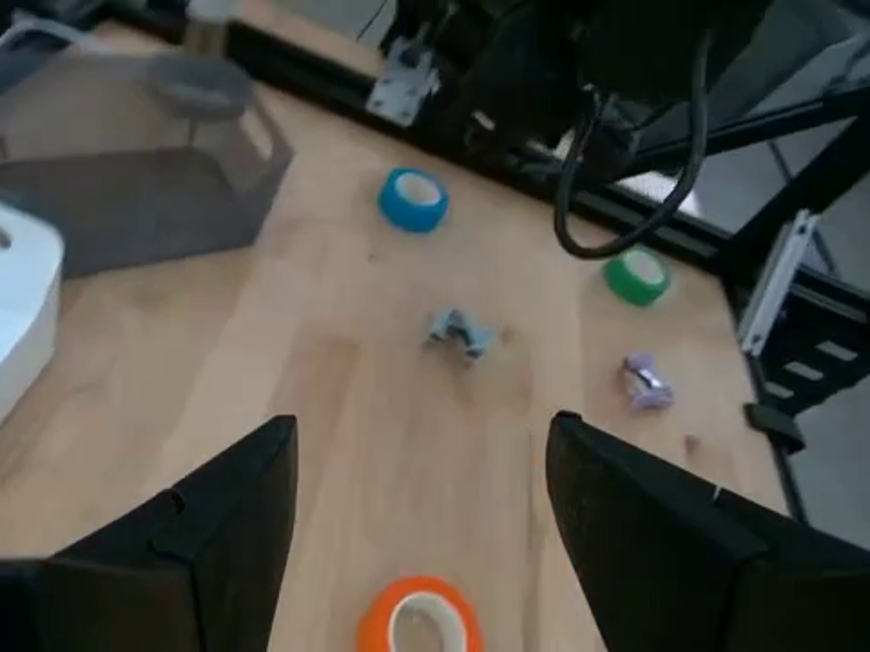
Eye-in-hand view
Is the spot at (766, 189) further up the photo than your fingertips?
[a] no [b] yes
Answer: b
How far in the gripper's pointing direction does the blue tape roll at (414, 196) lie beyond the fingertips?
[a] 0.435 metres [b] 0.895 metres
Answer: a
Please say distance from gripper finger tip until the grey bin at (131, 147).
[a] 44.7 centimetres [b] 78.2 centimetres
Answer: a
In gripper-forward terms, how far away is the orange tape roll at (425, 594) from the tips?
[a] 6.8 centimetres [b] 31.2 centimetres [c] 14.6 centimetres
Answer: c
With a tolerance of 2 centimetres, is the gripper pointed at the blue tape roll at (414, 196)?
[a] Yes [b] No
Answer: b
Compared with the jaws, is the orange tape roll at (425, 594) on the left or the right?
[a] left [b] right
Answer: b
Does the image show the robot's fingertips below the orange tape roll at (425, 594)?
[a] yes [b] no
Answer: b
